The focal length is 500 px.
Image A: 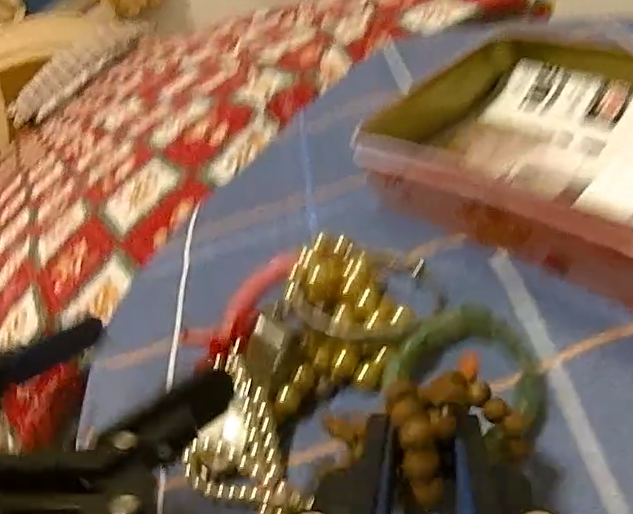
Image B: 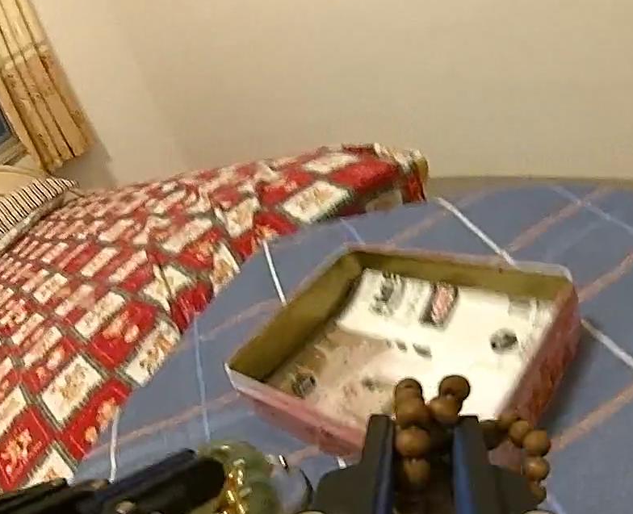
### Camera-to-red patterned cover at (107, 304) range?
0.63 m

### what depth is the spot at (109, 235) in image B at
0.98 m

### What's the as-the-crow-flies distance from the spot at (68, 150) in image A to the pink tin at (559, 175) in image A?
0.94 m

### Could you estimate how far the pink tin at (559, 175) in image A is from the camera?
0.24 m

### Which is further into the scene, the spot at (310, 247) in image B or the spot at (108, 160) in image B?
The spot at (108, 160) in image B

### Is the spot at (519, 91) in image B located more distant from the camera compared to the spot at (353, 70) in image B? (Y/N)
N

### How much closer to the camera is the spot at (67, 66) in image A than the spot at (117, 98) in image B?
0.63 m

